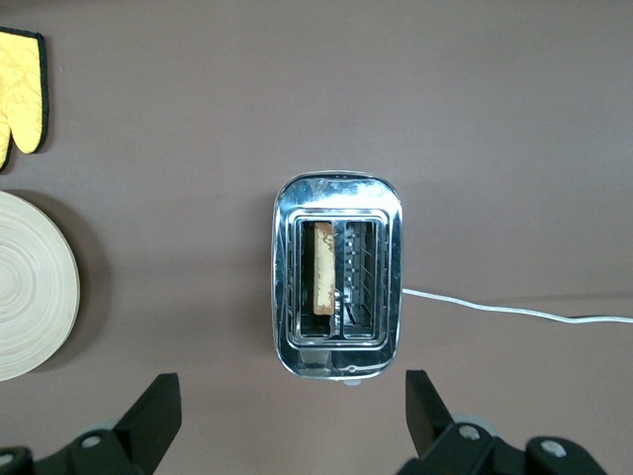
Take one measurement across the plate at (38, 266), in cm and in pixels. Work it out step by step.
Physical span ≈ 24.6 cm
Opposite edges: (39, 210), (39, 364)
Apparent span = 364 - 210 = 154 px
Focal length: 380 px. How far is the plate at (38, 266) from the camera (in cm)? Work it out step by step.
Distance from the camera = focal length * physical span / apparent span = 380 * 24.6 / 154 = 60.7 cm
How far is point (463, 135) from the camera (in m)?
0.62
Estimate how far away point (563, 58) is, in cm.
60.9
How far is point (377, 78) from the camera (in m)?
0.61
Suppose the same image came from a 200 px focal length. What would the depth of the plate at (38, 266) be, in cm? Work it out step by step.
Distance from the camera = focal length * physical span / apparent span = 200 * 24.6 / 154 = 31.9 cm
